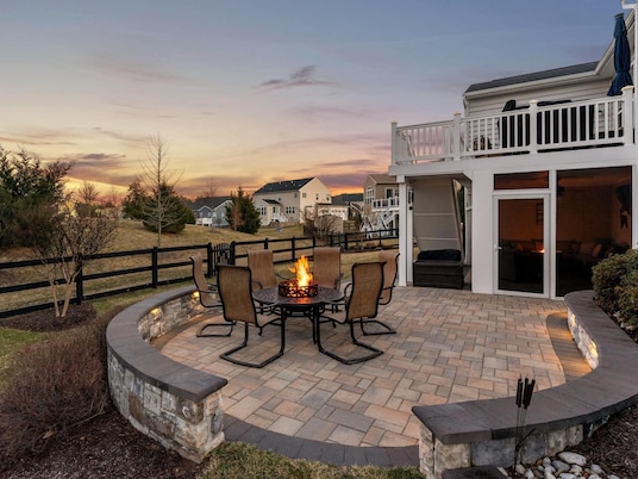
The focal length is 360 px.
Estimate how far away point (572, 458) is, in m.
1.924
